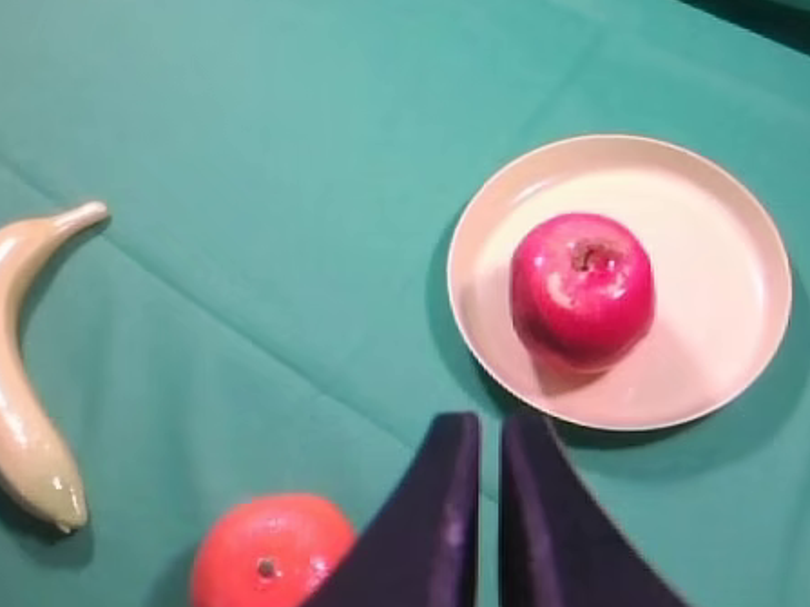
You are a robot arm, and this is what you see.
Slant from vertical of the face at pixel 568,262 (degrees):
89
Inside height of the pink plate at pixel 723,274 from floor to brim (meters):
0.016
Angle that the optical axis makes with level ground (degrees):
61
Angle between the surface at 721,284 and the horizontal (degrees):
2
